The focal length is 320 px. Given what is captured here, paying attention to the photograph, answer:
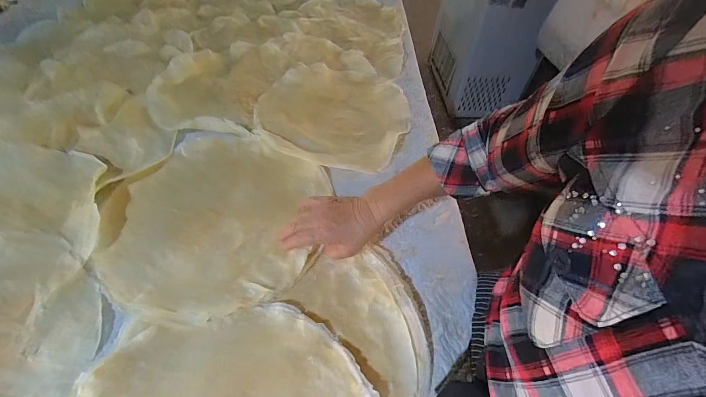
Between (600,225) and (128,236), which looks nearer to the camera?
(600,225)

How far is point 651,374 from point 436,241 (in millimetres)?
387

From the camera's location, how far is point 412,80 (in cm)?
80.5

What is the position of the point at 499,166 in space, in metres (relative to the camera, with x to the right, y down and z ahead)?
(0.148, -0.032, 0.319)

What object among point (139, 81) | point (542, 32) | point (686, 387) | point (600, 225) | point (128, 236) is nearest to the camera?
point (686, 387)

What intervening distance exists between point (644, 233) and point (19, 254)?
0.693m

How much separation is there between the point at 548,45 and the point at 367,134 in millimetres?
1023

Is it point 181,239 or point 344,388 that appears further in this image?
point 181,239

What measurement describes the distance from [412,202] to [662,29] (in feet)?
0.958

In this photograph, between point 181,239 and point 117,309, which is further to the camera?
point 181,239

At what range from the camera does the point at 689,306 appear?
12.9 centimetres

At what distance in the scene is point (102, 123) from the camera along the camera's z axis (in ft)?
2.061

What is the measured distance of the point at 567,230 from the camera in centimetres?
18.5

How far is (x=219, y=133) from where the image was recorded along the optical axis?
0.624 m

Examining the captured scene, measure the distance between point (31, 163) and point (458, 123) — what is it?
1.830 metres

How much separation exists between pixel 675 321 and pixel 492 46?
1713 mm

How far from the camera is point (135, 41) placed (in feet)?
2.572

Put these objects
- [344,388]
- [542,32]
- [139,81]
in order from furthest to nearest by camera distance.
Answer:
[542,32] > [139,81] > [344,388]

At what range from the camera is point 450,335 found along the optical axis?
43.5cm

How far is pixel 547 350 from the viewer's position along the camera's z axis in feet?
0.650

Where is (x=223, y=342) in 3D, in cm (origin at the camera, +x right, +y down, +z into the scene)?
(-16.2, 18.0, 39.4)

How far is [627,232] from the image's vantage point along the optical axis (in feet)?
0.518

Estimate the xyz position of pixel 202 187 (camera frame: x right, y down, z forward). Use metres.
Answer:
(-0.267, -0.019, 0.561)
